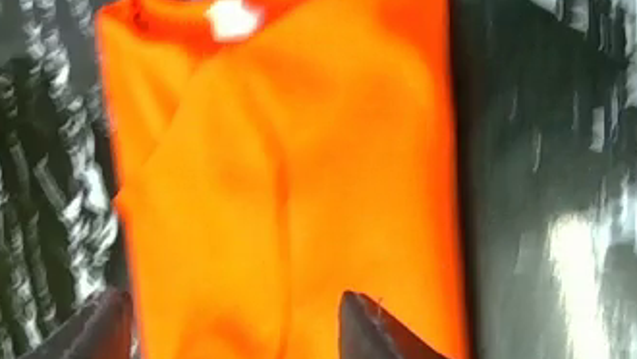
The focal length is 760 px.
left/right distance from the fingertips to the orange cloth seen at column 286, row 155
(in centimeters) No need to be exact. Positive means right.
2
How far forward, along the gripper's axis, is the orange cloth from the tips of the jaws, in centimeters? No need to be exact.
14
